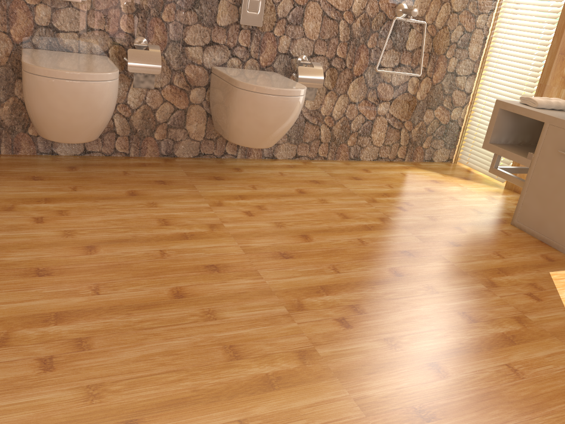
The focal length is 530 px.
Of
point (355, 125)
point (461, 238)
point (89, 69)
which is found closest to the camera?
point (89, 69)

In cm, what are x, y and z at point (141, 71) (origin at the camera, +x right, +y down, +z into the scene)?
(-66, -66, 246)

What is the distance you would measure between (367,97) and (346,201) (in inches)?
33.9

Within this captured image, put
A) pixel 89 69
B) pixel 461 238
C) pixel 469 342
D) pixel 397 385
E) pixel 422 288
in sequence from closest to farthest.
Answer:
pixel 397 385, pixel 469 342, pixel 422 288, pixel 89 69, pixel 461 238

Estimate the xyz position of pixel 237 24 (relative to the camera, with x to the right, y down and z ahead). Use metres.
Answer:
(-0.23, -0.96, 2.70)

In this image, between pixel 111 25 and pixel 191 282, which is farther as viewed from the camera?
pixel 111 25

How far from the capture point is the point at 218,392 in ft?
4.16

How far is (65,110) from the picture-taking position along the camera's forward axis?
2094 millimetres

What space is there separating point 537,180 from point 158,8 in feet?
6.56

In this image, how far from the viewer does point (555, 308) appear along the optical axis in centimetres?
193

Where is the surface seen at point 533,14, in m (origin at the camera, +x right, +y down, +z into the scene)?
(1.49, -1.17, 3.12)

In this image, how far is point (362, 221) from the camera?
2.43 m

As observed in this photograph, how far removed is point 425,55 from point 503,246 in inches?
55.2

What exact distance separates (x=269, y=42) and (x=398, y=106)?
0.98 m

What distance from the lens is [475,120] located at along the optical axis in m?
3.54

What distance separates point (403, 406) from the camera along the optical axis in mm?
1320

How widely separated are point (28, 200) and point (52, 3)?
907 millimetres

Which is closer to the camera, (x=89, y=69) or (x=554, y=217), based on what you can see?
(x=89, y=69)

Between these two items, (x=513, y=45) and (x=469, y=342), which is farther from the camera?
(x=513, y=45)

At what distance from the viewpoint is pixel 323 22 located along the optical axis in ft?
9.47

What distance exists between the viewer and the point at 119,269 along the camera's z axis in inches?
67.7

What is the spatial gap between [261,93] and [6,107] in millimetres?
1175

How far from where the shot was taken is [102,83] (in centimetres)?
210
